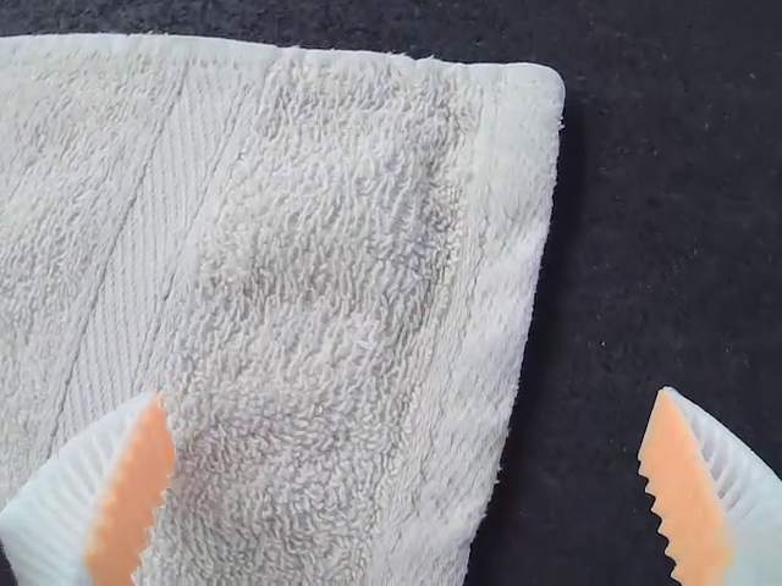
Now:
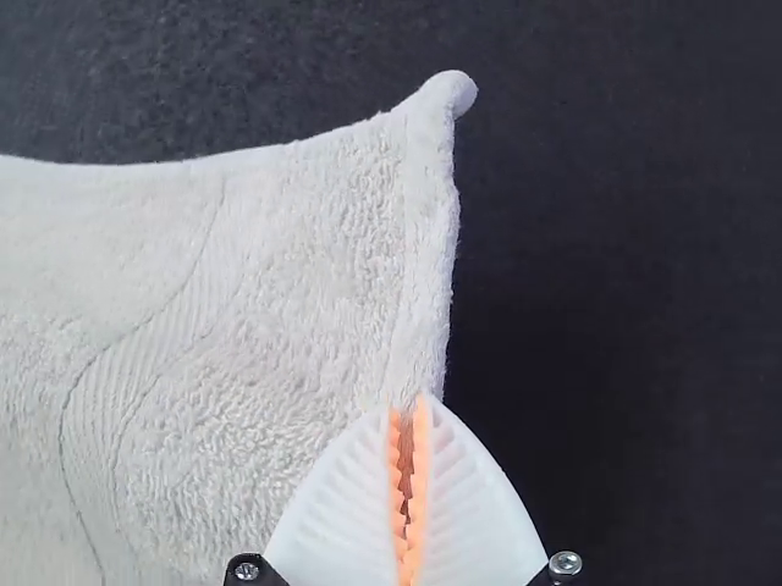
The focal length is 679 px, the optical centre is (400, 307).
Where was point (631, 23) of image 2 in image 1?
out of view
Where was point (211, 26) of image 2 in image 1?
out of view
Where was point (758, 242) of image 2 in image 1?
out of view
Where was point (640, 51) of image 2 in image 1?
out of view
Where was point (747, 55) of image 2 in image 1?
out of view
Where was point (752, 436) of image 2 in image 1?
out of view
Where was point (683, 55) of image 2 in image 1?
out of view
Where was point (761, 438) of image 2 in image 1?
out of view
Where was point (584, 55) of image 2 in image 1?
out of view
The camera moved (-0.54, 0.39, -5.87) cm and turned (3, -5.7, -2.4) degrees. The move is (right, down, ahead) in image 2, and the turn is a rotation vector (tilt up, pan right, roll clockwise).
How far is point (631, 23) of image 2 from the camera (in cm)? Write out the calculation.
Same point in image 1: out of view, so can't triangulate
Depth ≈ 21.4 cm
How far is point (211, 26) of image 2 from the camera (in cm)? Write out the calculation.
Same point in image 1: out of view, so can't triangulate
Depth ≈ 24.1 cm
